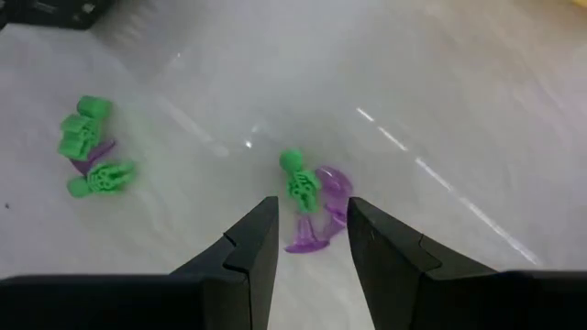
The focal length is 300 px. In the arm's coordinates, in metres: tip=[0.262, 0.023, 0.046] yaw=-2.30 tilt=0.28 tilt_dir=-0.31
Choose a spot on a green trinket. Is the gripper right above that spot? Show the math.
Green trinket: pixel (300, 181)
Spot straight below the gripper: (322, 187)
Gap right in the picture: about -0.012 m
Gap up in the picture: about 0.003 m
Picture right, in the arm's axes = (cos(yaw), sin(yaw)) = (cos(-2.30), sin(-2.30)) = (-0.666, -0.746)
Picture up, in the arm's axes = (-sin(yaw), cos(yaw)) = (0.746, -0.666)
Move = gap right * picture right + gap up * picture up = -0.012 * (-0.666, -0.746) + 0.003 * (0.746, -0.666) = (0.010, 0.007) m
Target = tip + move = (0.262, 0.023) + (0.010, 0.007) = (0.272, 0.030) m
Length of the move = sqrt(0.010^2 + 0.007^2) = 0.012 m
Lined up (within 0.02 m)? 0.012 < 0.02, so yes
